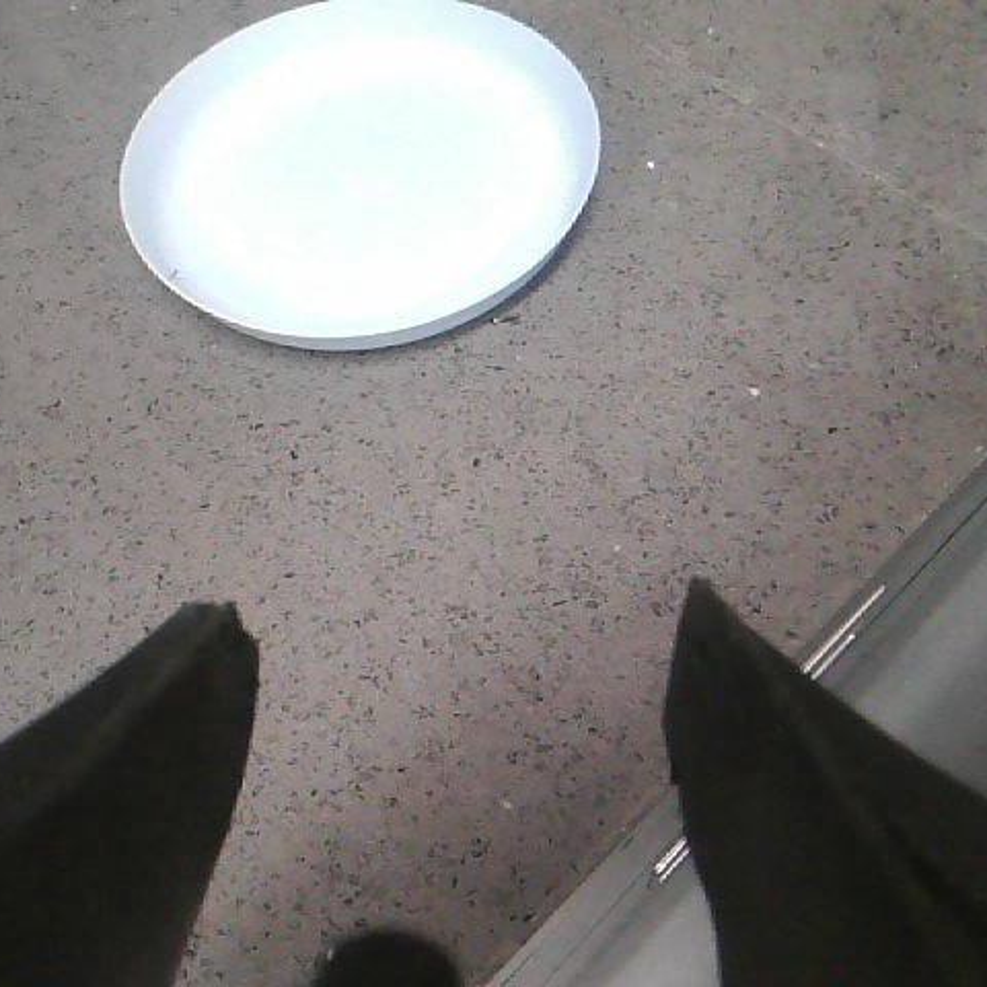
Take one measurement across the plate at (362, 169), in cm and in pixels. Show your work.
Real span ≈ 18.1 cm
Edge pixels: (122, 174), (595, 174)
Apparent span = 595 - 122 = 473 px
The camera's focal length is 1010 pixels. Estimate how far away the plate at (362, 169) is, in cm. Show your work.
Distance = focal length × real span / apparent span = 1010 × 18.1 / 473 = 38.6 cm
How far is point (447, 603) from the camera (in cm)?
30.6
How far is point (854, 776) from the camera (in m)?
0.081
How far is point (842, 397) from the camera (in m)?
0.332
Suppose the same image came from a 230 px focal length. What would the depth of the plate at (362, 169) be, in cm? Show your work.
Distance = focal length × real span / apparent span = 230 × 18.1 / 473 = 8.8 cm
